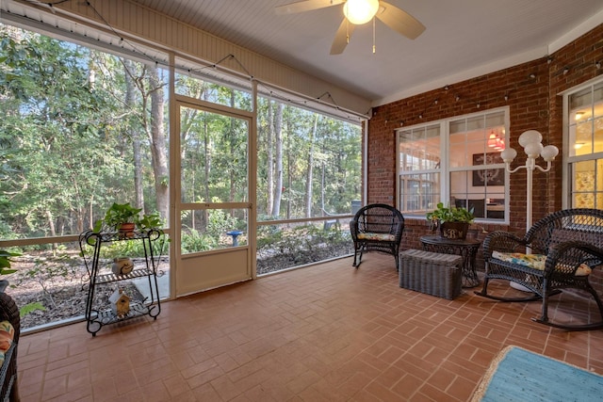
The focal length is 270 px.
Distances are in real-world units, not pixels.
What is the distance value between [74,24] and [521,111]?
5.14 m

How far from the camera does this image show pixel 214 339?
2.10 meters

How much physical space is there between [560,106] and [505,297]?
2.43m

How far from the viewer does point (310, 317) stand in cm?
246

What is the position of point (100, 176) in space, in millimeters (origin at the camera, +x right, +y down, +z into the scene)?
(-2228, -271, 2980)

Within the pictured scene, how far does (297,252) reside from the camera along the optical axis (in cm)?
473

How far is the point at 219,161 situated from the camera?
3326mm

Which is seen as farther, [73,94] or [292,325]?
[73,94]

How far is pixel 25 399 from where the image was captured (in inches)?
58.7

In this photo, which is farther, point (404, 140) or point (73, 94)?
point (404, 140)

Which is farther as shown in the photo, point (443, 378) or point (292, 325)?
point (292, 325)

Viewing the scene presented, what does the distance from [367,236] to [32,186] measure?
395 centimetres

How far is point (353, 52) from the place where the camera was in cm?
349

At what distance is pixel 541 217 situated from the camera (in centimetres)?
341

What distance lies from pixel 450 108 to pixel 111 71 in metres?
4.82

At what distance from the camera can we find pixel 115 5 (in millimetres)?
2484

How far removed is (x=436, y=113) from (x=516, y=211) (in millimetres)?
1910

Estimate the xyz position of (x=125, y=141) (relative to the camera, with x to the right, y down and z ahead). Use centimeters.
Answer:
(-211, -71, 323)

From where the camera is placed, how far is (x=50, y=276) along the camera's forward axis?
2568 millimetres

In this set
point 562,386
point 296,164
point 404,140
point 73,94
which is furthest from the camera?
point 296,164

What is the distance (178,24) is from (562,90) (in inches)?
175

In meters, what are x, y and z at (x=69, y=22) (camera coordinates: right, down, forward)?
(-2.05, -1.58, 2.38)

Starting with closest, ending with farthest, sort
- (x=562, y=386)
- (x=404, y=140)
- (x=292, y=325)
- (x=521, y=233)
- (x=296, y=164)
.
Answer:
(x=562, y=386)
(x=292, y=325)
(x=521, y=233)
(x=404, y=140)
(x=296, y=164)
